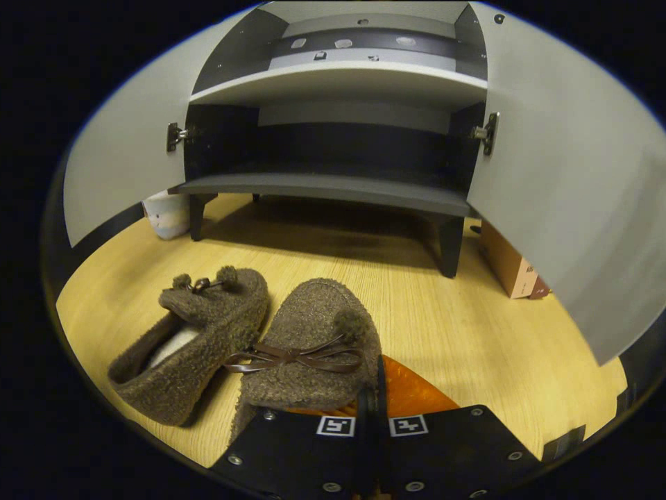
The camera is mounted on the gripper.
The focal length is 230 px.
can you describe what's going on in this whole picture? a fisheye view shows a dark cabinet on short legs with both of its pale doors swung open, standing on a light wood-look floor. a pair of fuzzy brown slippers with bows and pom-poms sits in front of it, and the gripper's black and orange jaws are at the bottom, right by one slipper. a few small items are on the upper shelf, and there's a box off to the right and a whitish container off to the left.
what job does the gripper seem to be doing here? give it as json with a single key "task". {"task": "picking up the slippers, probably to put them in the open cabinet"}
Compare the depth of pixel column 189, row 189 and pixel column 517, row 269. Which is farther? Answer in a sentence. That would be pixel column 189, row 189.
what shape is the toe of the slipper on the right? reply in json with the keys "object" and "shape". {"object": "toe of the right slipper", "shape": "rounded"}
